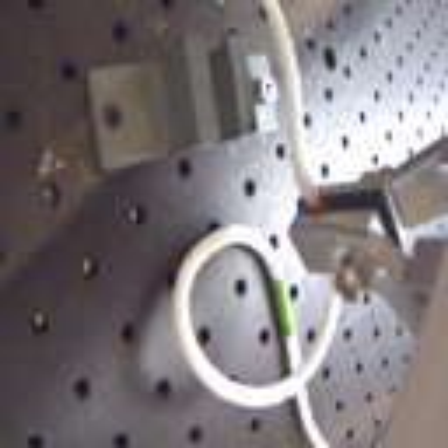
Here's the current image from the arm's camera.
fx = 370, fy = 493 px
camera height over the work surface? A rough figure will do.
0.13 metres

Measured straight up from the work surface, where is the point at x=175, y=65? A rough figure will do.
0.02 metres

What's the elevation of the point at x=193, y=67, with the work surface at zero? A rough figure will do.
0.03 metres

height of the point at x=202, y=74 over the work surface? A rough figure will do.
0.03 metres

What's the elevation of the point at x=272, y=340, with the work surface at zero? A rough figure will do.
0.00 metres

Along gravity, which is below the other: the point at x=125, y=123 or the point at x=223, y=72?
the point at x=125, y=123

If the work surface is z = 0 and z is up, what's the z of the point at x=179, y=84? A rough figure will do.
0.02 metres

